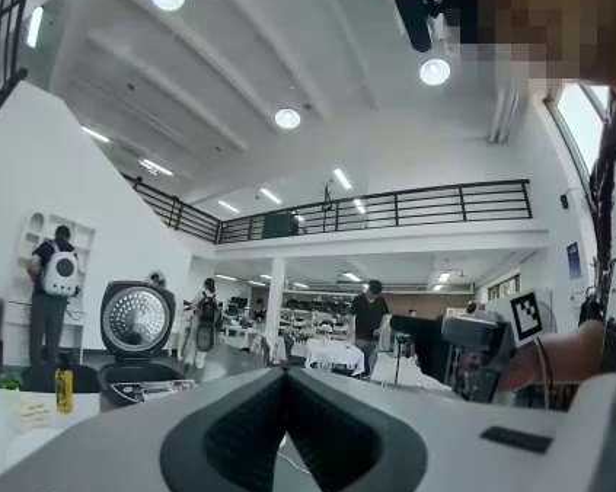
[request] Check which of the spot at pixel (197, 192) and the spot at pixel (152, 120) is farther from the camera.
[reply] spot at pixel (197, 192)
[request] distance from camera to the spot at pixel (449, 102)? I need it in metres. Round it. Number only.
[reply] 4.4
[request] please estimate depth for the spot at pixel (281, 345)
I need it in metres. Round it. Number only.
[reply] 3.0
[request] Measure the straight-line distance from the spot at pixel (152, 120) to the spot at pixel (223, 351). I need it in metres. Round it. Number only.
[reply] 6.8
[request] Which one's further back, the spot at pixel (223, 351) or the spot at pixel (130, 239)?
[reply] spot at pixel (223, 351)
